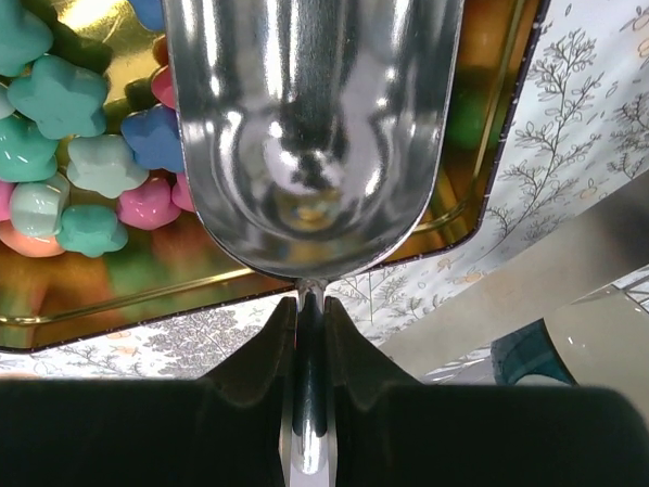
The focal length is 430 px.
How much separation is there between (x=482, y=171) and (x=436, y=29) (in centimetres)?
5.1

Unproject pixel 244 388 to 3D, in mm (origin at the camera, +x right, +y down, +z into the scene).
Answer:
(-13, 24, 71)

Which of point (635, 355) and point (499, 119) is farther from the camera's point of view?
point (635, 355)

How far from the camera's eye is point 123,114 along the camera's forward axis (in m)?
0.130

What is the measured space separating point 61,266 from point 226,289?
63 millimetres

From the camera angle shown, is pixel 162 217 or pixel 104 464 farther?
pixel 162 217

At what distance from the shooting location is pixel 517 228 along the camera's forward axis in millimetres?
256

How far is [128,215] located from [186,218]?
22 mm

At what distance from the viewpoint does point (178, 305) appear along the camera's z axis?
166 mm

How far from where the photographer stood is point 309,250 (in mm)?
108

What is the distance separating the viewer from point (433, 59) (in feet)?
0.301

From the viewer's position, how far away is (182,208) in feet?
0.538

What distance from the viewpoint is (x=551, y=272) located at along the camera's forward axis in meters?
0.176

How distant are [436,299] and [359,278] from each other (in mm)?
87

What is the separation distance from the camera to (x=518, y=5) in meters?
0.098

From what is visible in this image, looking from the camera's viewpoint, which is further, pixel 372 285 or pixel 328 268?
pixel 372 285

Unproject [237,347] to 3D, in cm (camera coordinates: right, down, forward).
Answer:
(-6.7, 8.0, 32.6)

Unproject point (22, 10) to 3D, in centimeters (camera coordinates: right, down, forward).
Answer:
(-7.1, -5.5, 9.9)

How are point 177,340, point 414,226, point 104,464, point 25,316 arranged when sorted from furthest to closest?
point 177,340 → point 25,316 → point 414,226 → point 104,464

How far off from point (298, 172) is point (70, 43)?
0.071 meters

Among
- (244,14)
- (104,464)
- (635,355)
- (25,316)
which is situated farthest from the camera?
(635,355)

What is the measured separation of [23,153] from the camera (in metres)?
0.121
